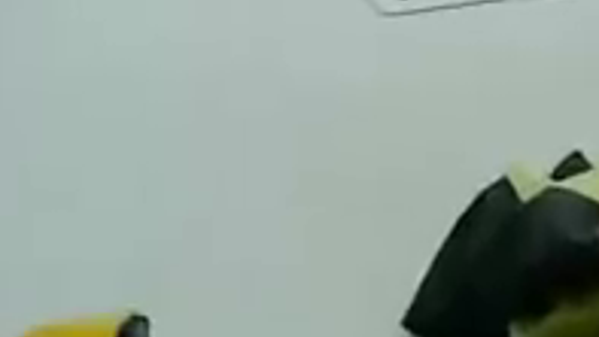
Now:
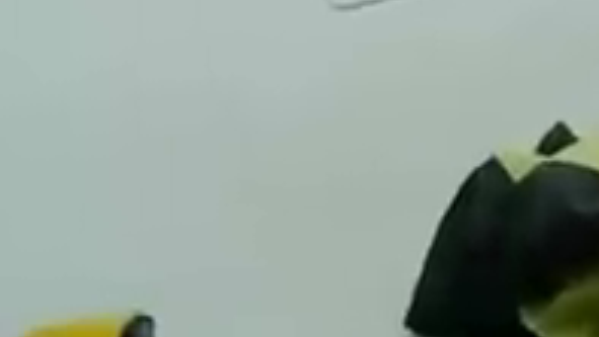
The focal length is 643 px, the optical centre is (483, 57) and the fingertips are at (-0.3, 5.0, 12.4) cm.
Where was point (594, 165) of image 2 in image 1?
[595, 196]
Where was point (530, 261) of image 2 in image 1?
[527, 280]
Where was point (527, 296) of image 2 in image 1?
[519, 312]
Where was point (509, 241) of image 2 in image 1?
[510, 258]
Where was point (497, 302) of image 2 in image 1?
[493, 314]
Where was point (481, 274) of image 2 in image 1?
[482, 287]
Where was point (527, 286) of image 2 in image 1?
[522, 303]
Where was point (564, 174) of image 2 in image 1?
[564, 201]
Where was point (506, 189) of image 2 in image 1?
[513, 209]
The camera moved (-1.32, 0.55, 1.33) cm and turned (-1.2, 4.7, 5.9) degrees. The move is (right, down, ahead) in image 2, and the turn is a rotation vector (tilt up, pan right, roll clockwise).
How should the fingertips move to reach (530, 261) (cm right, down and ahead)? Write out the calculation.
In image 1: (527, 280)
Lens distortion: small
Without the rotation = (527, 280) rotated by (1.2, -4.7, -5.9) degrees = (496, 261)
Shift in x = 496 - 530 = -34 px
Pixels from centre = 496 - 483 = 13 px
Depth = (focal length * move right - pixels from centre * move ahead) / shift = (643 * (-1.32) - 13 * 1.33) / (-34) = (-848.76 - 17.29) / (-34) = -866.05 / (-34) = 25.5 cm
Right of the camera ~ 1.9 cm
Down from the camera ~ 8.4 cm
From the fingertips = (right, down, depth) - fingertips = (1.9, 8.4, 25.5) - (-0.3, 5.0, 12.4) = (2.2, 3.4, 13.1) cm
Between the fingers? no
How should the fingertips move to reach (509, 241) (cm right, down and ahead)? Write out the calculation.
In image 1: (510, 258)
Lens distortion: small
Without the rotation = (510, 258) rotated by (1.2, -4.7, -5.9) degrees = (477, 242)
Shift in x = 477 - 509 = -32 px
Pixels from centre = 477 - 483 = -6 px
Depth = (focal length * move right - pixels from centre * move ahead) / shift = (643 * (-1.32) - (-6) * 1.33) / (-32) = (-848.76 - (-7.98)) / (-32) = -840.78 / (-32) = 26.3 cm
Right of the camera ~ 1.1 cm
Down from the camera ~ 7.8 cm
From the fingertips = (right, down, depth) - fingertips = (1.1, 7.8, 26.3) - (-0.3, 5.0, 12.4) = (1.4, 2.8, 13.9) cm
Between the fingers? no
